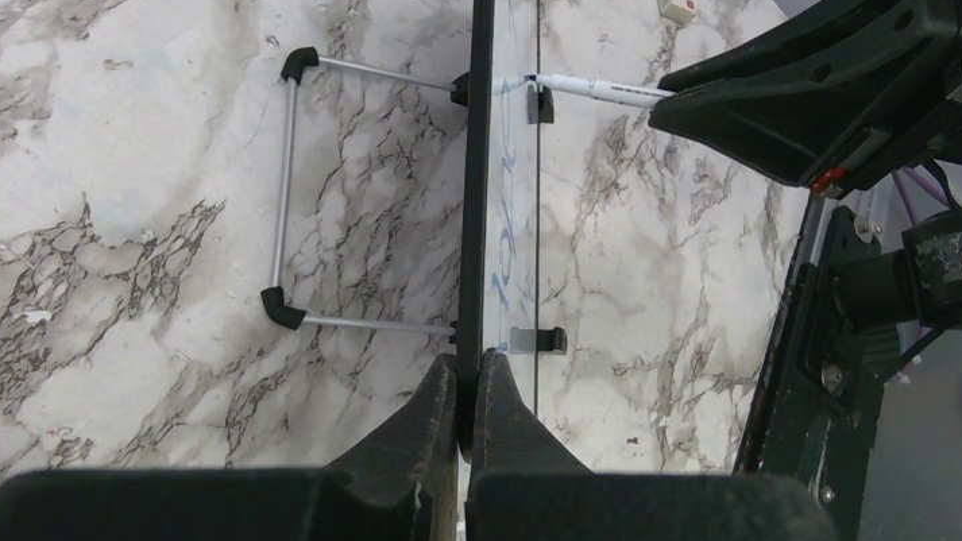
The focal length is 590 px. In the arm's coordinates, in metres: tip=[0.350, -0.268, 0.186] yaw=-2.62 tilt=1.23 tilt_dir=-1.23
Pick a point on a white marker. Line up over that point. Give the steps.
White marker: pixel (632, 96)
Spot straight below the gripper: (325, 424)
Error right in the image ≈ 0.112 m
Error up in the image ≈ 0.155 m
Image right, in the arm's axes = (cos(yaw), sin(yaw)) = (cos(-2.62), sin(-2.62)) = (-0.867, -0.498)
Image up, in the arm's axes = (-sin(yaw), cos(yaw)) = (0.498, -0.867)
Move = error right × image right + error up × image up = 0.112 × (-0.867, -0.498) + 0.155 × (0.498, -0.867) = (-0.020, -0.190) m
Goal = tip + move = (0.350, -0.268) + (-0.020, -0.190) = (0.330, -0.458) m
Length of the move = √((-0.020)² + (-0.190)²) = 0.191 m
Already lined up (within 0.02 m)? 0.191 ≥ 0.02, so no
